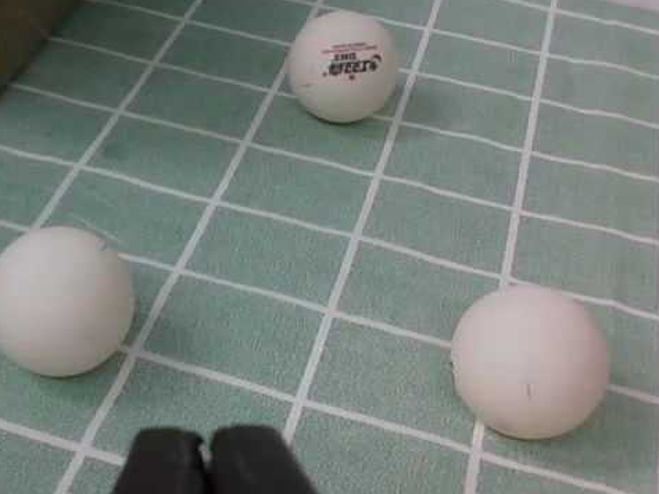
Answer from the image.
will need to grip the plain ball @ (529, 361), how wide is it roughly 4.0 centimeters
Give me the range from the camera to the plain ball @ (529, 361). roughly 32.3 centimeters
